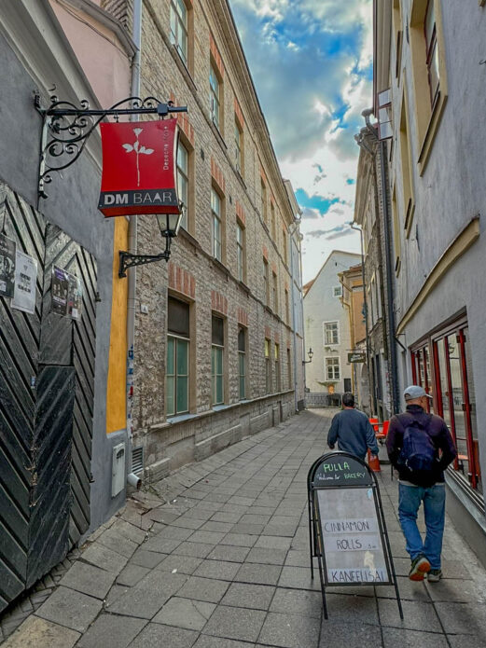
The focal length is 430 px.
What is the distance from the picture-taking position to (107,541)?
171 inches

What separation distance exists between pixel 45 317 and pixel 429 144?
511 centimetres

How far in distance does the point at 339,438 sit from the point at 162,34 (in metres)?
7.20

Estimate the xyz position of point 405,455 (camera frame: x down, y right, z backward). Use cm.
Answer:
(113, 139, -375)

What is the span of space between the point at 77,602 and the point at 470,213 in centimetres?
467

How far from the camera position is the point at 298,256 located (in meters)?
28.0

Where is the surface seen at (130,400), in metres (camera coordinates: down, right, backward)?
(1.02, -1.51, -5.61)

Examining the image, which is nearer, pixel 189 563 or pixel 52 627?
pixel 52 627

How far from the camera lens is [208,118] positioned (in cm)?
993

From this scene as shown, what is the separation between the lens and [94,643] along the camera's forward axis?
2.86m

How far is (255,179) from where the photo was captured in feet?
51.3

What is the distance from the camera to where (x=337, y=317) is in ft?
122

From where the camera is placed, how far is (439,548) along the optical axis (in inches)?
143

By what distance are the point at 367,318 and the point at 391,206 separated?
8923mm

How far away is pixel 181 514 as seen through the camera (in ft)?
18.1

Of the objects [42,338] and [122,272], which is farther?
[122,272]

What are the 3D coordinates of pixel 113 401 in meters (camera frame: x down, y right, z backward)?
(0.94, -1.59, -5.14)

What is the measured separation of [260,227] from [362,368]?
14.7 meters

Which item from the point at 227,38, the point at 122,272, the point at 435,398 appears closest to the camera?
the point at 122,272

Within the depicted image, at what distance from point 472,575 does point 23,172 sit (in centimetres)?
507

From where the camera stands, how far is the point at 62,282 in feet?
12.8

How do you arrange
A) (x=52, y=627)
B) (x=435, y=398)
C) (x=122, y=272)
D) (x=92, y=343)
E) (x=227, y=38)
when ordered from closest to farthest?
1. (x=52, y=627)
2. (x=92, y=343)
3. (x=122, y=272)
4. (x=435, y=398)
5. (x=227, y=38)

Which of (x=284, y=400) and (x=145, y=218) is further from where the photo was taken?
(x=284, y=400)
